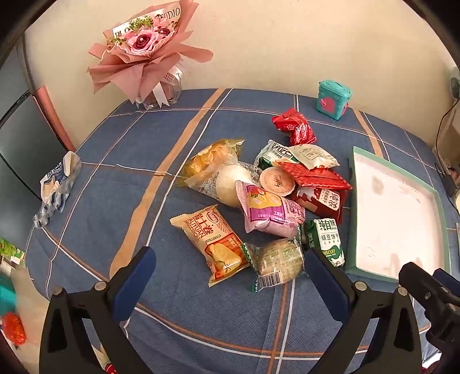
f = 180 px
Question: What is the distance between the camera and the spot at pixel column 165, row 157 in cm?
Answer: about 32.1cm

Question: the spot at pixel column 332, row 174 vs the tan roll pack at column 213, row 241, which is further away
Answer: the spot at pixel column 332, row 174

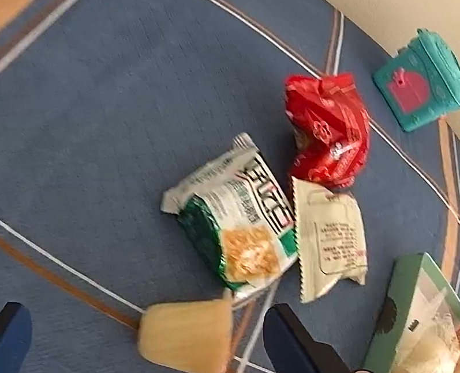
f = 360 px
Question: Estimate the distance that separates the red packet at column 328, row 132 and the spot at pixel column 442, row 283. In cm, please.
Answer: about 17.6cm

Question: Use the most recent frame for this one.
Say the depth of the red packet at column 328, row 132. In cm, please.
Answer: about 20.6cm

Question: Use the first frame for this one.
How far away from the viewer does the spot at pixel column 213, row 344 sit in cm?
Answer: about 14.9cm

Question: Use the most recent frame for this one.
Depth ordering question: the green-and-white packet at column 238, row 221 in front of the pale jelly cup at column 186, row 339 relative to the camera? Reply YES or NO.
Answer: NO

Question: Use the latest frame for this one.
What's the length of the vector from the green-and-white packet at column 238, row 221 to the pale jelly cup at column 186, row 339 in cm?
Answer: about 6.3cm

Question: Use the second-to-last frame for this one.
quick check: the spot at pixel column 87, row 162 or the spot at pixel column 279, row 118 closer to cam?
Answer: the spot at pixel column 279, row 118

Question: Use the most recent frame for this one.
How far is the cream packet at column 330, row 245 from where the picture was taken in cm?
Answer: about 18.9cm

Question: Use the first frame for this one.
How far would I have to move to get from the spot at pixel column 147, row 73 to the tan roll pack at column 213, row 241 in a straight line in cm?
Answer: about 41.7cm

